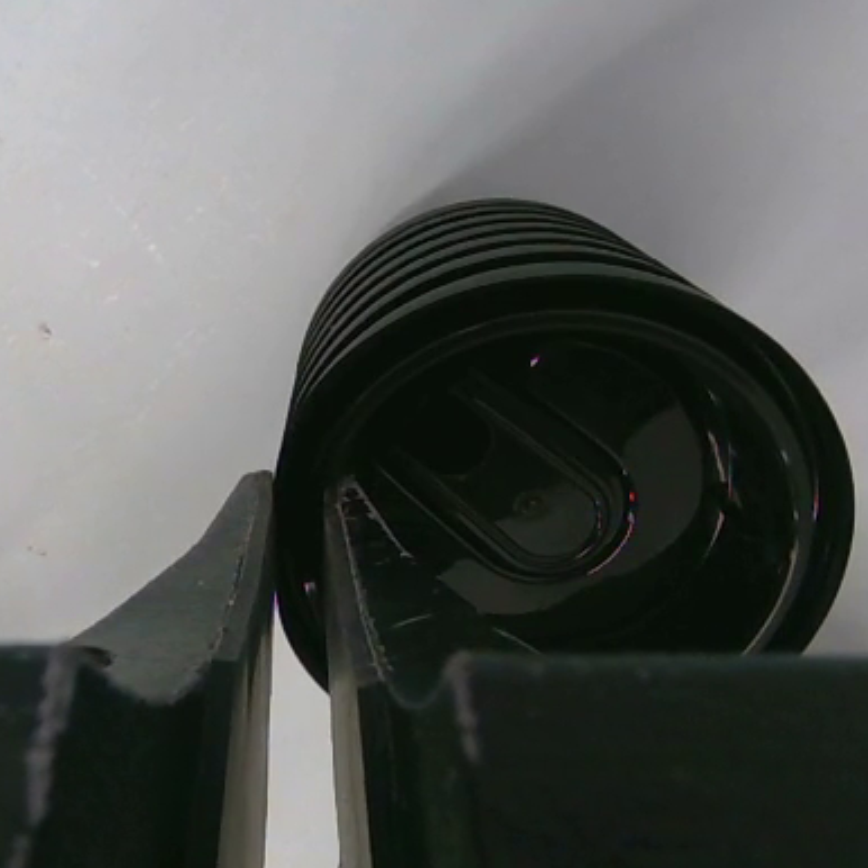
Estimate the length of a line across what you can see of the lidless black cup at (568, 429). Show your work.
Real span ≈ 8.3 cm
Opposite edges: (282, 450), (829, 411)
Apparent span = √((829 − 282)² + (450 − 411)²) = 548 px
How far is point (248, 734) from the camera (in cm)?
9.2
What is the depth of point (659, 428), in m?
0.15
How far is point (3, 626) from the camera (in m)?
0.26
